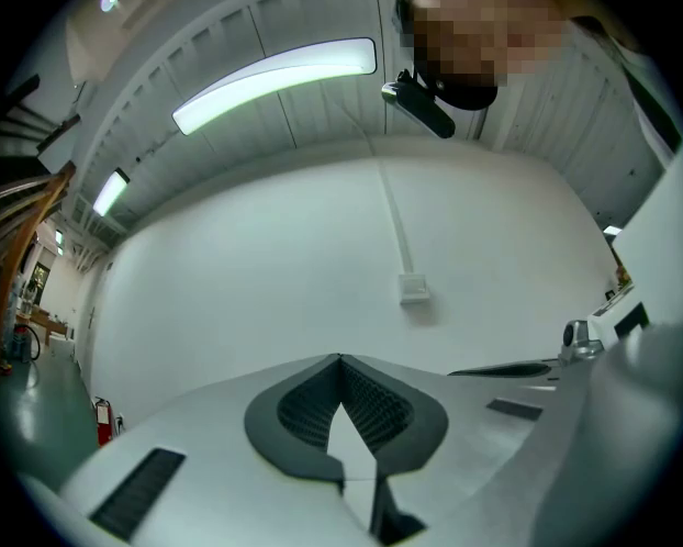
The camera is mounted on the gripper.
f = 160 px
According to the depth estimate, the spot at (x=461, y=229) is 59.1 cm from the camera.
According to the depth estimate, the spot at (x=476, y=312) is 44.5 cm from the camera.
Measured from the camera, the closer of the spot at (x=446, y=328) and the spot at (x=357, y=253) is the spot at (x=446, y=328).
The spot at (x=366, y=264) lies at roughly 56.6 cm from the camera.
